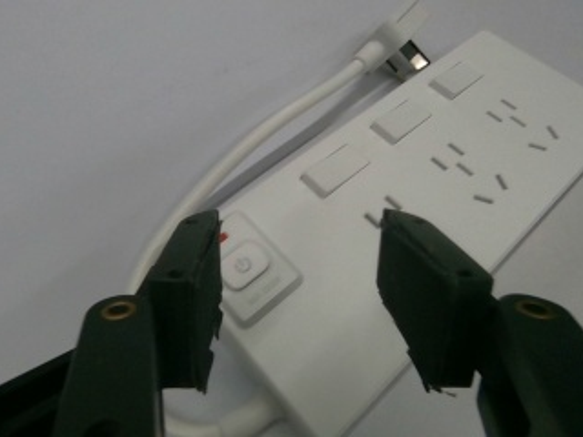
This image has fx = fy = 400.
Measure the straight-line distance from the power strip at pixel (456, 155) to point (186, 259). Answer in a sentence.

My estimate is 14.4 centimeters.

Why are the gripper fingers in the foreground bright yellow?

They are not yellow; they are dark, nearly black.

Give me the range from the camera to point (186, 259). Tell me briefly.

Roughly 7.8 centimeters from the viewpoint.

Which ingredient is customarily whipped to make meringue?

Egg whites, with sugar.

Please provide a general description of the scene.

A white power strip with several sockets and switches lies diagonally on a plain, pale surface. A white cable runs alongside it, ending in a connector with a metal tip. Two dark gripper fingers extend into the view from the lower part of the image.

